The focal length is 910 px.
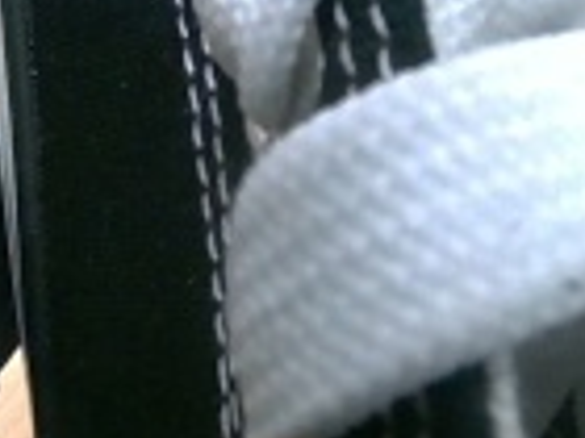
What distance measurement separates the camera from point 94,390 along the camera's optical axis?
87 mm

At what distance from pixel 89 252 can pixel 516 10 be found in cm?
4.6

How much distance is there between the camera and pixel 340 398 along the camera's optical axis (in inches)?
2.19

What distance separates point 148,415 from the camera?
0.084 metres

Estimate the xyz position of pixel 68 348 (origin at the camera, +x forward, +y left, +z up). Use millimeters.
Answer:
(88, 21, -12)

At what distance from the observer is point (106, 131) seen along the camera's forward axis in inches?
3.31

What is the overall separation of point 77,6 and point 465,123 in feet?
0.146

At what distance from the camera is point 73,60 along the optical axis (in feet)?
0.277

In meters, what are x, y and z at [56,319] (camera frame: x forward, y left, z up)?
(0.088, 0.023, -0.010)

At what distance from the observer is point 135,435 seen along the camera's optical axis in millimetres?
85

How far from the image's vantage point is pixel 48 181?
86 mm

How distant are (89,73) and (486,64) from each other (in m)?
0.042

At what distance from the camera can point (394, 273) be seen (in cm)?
5.4

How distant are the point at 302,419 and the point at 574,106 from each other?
2.5 cm

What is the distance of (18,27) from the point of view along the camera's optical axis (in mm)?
86

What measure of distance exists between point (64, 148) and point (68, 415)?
2.6 cm

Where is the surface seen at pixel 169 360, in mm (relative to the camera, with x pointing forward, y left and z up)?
(83, 11, -13)

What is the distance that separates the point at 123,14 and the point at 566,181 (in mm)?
46
